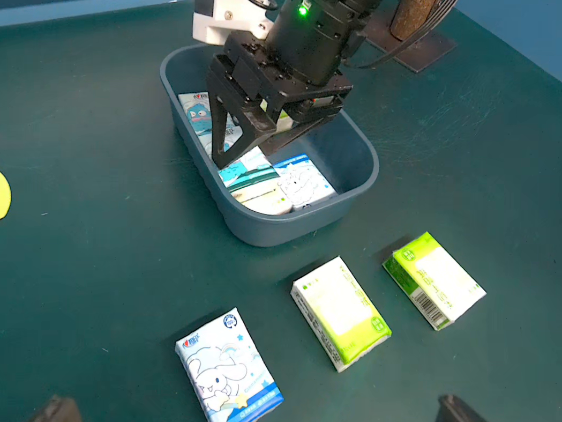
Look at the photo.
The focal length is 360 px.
1. How far is the end lime pack at 422,268 laterally from where the fingertips are? Answer in centimetres.
14.9 centimetres right
2. How far is the grey-blue storage box at 344,156 laterally from where the fingertips are? Answer in centimetres.
9.4 centimetres right
3. What's the z-distance of the end lime pack at 422,268 from the camera? Answer in centimetres.
32.3 centimetres
